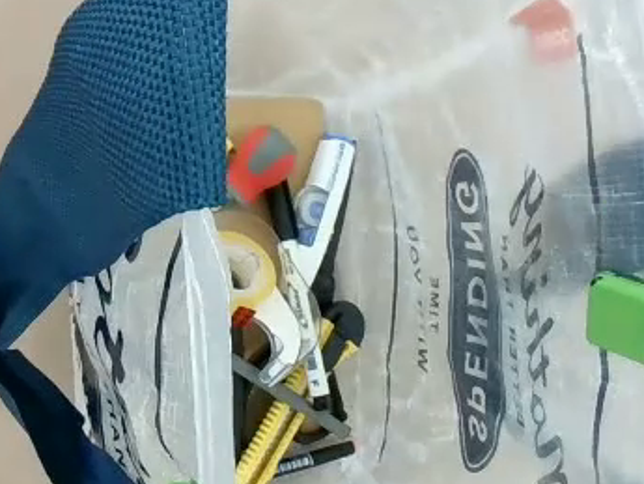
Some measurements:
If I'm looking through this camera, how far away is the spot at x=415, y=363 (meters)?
0.362 m
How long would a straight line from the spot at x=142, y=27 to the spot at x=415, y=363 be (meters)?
0.289 m
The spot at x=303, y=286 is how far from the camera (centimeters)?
35.7 cm
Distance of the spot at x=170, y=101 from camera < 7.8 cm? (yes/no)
no
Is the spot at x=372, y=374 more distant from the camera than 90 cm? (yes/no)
no
